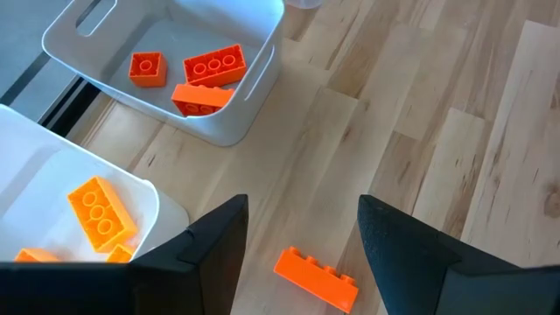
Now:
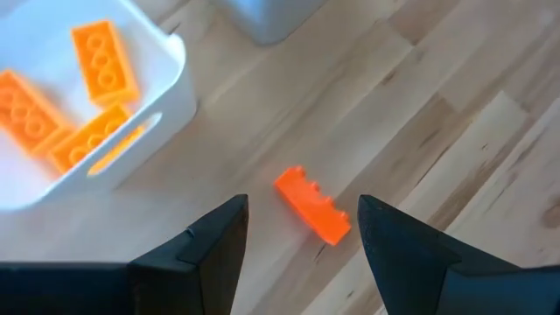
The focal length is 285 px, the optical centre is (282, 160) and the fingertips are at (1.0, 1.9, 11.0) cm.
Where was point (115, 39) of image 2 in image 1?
[104, 190]
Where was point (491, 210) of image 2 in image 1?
[491, 220]
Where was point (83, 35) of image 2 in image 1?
[78, 196]
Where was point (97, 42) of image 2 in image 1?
[91, 197]
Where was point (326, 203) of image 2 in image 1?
[328, 274]
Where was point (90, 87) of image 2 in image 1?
[92, 238]
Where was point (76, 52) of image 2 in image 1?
[75, 211]
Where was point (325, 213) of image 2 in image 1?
[330, 283]
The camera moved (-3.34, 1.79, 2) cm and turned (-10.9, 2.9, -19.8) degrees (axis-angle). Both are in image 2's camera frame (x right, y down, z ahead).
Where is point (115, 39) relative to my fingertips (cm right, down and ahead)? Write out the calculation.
Same point in image 1: (104, 190)
Lens distortion: small
Corrected for the turn = (104, 190) rotated by (10.9, -2.9, 19.8) degrees = (90, 69)
Disparity in y = 69 - 39 = 30 px
Pixels from centre = 69 - 160 = -91 px
Depth = (focal length × move down - pixels from centre × move ahead) / disparity = (285 × 1.79 - (-91) × 2) / 30 = (510.15 - (-182)) / 30 = 692.15 / 30 = 23.1 cm
Right of the camera ≈ -13.7 cm
Down from the camera ≈ -9.9 cm
From the fingertips = (right, down, depth) - fingertips = (-13.7, -9.9, 23.1) - (1.0, 1.9, 11.0) = (-14.7, -11.8, 12.1) cm
Would the fingertips close on that exact spot? no
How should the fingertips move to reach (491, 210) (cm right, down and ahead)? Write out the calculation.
Same point in image 1: (491, 220)
Lens distortion: small
Corrected for the turn = (491, 220) rotated by (10.9, -2.9, 19.8) degrees = (441, 224)
Disparity in x = 441 - 491 = -50 px
Pixels from centre = 441 - 282 = 159 px
Depth = (focal length × move right - pixels from centre × move ahead) / disparity = (285 × (-3.34) - 159 × 2) / (-50) = (-951.9 - 318) / (-50) = -1269.9 / (-50) = 25.4 cm
Right of the camera ≈ 19.0 cm
Down from the camera ≈ 4.5 cm
From the fingertips = (right, down, depth) - fingertips = (19.0, 4.5, 25.4) - (1.0, 1.9, 11.0) = (18.0, 2.6, 14.4) cm
Would the fingertips close on that exact spot? no
